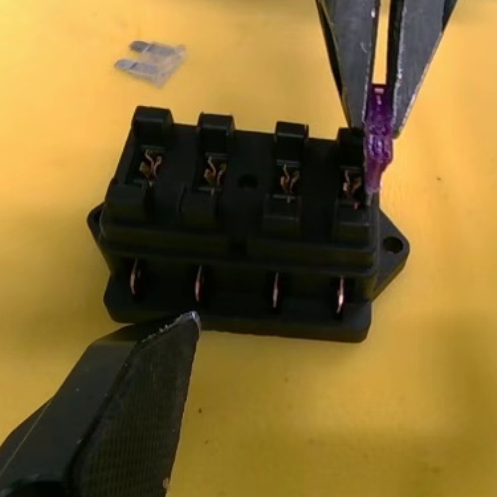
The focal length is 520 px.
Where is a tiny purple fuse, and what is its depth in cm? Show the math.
Pixel: (379, 110)
Opposite edges: (379, 85), (379, 191)
Apparent size = 191 - 85 = 106 px
Actual size ~ 2.2 cm
Distance = focal length * actual size / apparent size = 520 * 2.2 / 106 = 10.8 cm
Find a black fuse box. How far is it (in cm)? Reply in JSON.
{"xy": [249, 229], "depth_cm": 11.5}
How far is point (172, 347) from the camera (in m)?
0.089
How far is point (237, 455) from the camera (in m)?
0.116
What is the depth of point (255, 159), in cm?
12.4
